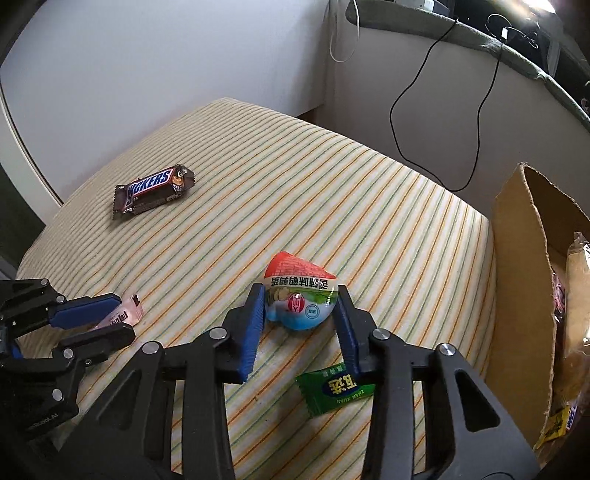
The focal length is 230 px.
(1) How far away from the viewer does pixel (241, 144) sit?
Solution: About 21.2 centimeters from the camera.
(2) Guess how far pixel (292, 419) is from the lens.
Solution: 8.6 centimeters from the camera.
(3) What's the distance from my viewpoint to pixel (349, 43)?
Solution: Maybe 36.5 centimeters.
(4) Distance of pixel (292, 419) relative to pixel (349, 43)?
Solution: That's roughly 59.8 centimeters.
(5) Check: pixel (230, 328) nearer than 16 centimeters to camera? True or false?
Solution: true
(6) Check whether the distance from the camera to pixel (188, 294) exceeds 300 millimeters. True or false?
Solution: false
